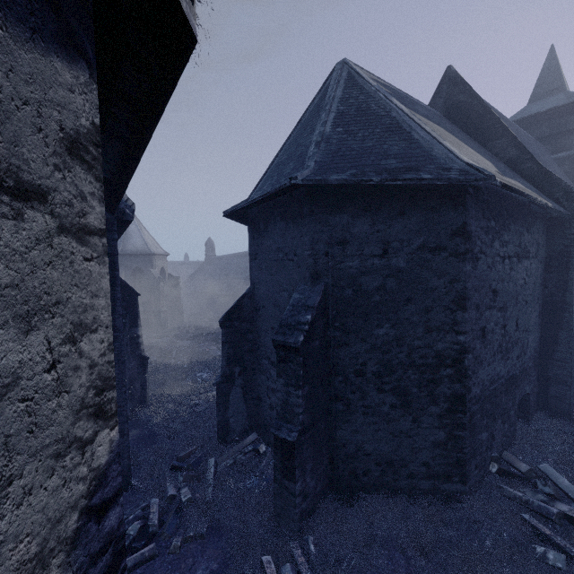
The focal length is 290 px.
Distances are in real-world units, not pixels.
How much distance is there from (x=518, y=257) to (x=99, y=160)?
9826mm

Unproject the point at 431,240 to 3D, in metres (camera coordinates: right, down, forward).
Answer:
(3.10, -0.99, 6.14)

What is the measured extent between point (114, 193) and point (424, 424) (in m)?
7.99

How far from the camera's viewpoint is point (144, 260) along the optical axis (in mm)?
26484

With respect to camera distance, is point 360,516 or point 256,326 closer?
point 360,516

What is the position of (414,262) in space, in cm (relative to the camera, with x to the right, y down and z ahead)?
(276, -53, 620)

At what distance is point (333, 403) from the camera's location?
652cm

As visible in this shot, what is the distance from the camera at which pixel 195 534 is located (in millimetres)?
5895

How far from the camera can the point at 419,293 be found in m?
6.22

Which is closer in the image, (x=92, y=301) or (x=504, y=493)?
(x=92, y=301)

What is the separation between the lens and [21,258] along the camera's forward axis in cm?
130

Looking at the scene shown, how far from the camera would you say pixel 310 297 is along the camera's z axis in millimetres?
6258

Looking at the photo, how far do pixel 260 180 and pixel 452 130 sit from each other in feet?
21.7

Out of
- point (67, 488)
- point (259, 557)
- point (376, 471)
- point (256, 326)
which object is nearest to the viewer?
point (67, 488)

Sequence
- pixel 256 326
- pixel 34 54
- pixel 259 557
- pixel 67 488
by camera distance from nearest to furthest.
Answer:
pixel 34 54 < pixel 67 488 < pixel 259 557 < pixel 256 326

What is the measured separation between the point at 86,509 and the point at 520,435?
1116 centimetres

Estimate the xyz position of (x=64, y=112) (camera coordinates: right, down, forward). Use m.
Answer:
(-1.20, -0.94, 1.55)

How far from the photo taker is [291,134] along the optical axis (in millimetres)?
8617

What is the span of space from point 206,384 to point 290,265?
28.9ft

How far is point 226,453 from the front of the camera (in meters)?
8.09

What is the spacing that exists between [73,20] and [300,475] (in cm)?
680

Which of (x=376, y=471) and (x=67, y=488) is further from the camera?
(x=376, y=471)

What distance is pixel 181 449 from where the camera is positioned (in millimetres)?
8242
